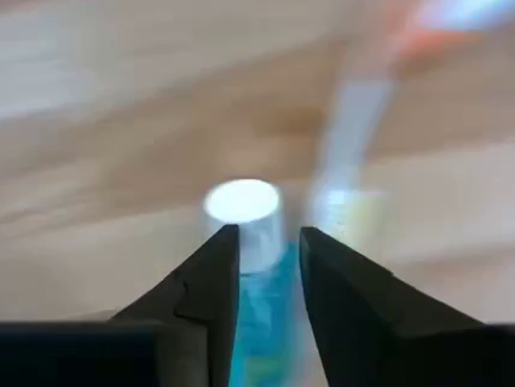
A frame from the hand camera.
Question: What advance is still needed to bring the fingertips level with the white cap at pixel (243, 201) in m? Just the number.
Answer: 0.016

Question: Before grasping the white cap at pixel (243, 201), what lateral and vertical alignment move is needed in m? Just the number. Positive means left and down.
Answer: (0.007, -0.005)

